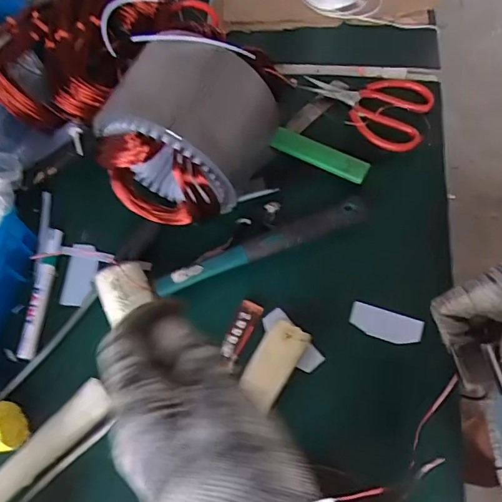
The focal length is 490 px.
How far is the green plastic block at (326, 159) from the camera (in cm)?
55.1
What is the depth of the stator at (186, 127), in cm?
48.3
